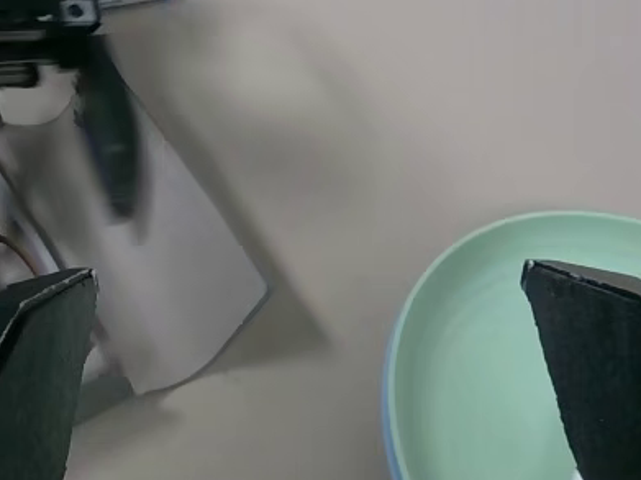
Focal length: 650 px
I need to know if the spot at pixel (86, 12) is closer than 18 cm to the camera.
A) No
B) Yes
A
Looking at this photo, what's the depth of the spot at pixel (618, 182)?
A) 19.4 cm
B) 32.7 cm
B
Who's farther from the camera here, the spot at pixel (287, 305) or the spot at pixel (630, 167)?
A) the spot at pixel (630, 167)
B) the spot at pixel (287, 305)
A
In terms of distance to the camera, which is greater: the spot at pixel (556, 280) or the spot at pixel (299, 23)?
A) the spot at pixel (556, 280)
B) the spot at pixel (299, 23)
B
How far does the spot at pixel (150, 218) lie from the point of view of this shot?
A) 16.3 cm
B) 25.7 cm
B
What's the length of the vector from the spot at pixel (299, 23) to the spot at pixel (86, 12)?
A) 14.8 cm
B) 29.5 cm
A
